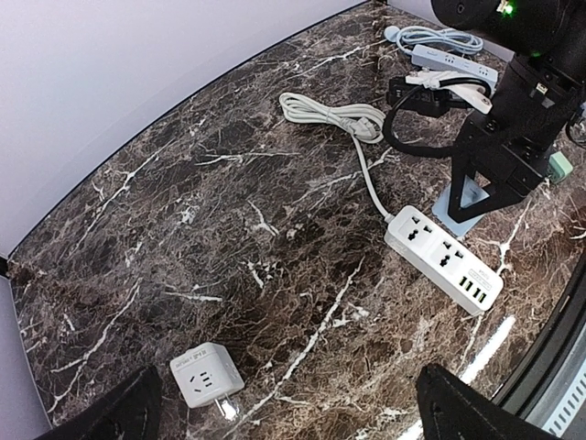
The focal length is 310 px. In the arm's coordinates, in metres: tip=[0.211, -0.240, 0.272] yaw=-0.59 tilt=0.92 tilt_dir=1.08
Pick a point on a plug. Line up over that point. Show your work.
Plug: pixel (206, 375)
Where the gripper would land: (323, 379)
Gap right in the image ≈ -0.115 m
Gap up in the image ≈ 0.003 m
Image right, in the arm's axes = (cos(yaw), sin(yaw)) = (cos(-0.59), sin(-0.59)) = (0.831, -0.556)
Image up, in the arm's axes = (-sin(yaw), cos(yaw)) = (0.556, 0.831)
Move = gap right × image right + gap up × image up = -0.115 × (0.831, -0.556) + 0.003 × (0.556, 0.831) = (-0.094, 0.066) m
Goal = tip + move = (0.211, -0.240) + (-0.094, 0.066) = (0.117, -0.174) m
Distance to move = √((-0.094)² + 0.066²) = 0.115 m
Lined up already (within 0.02 m)? 0.115 ≥ 0.02, so no
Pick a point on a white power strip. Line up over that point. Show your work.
White power strip: pixel (454, 269)
Where the gripper would land: (323, 379)
Gap right in the image ≈ 0.160 m
Gap up in the image ≈ 0.106 m
Image right, in the arm's axes = (cos(yaw), sin(yaw)) = (cos(-0.59), sin(-0.59)) = (0.831, -0.556)
Image up, in the arm's axes = (-sin(yaw), cos(yaw)) = (0.556, 0.831)
Move = gap right × image right + gap up × image up = 0.160 × (0.831, -0.556) + 0.106 × (0.556, 0.831) = (0.192, -0.001) m
Goal = tip + move = (0.211, -0.240) + (0.192, -0.001) = (0.403, -0.241) m
Distance to move = √(0.192² + (-0.001)²) = 0.192 m
Lined up already (within 0.02 m)? 0.192 ≥ 0.02, so no
